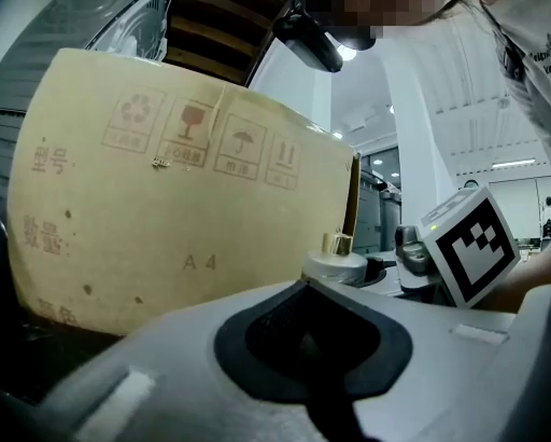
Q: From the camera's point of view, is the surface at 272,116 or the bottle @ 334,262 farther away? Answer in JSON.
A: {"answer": "surface at 272,116"}
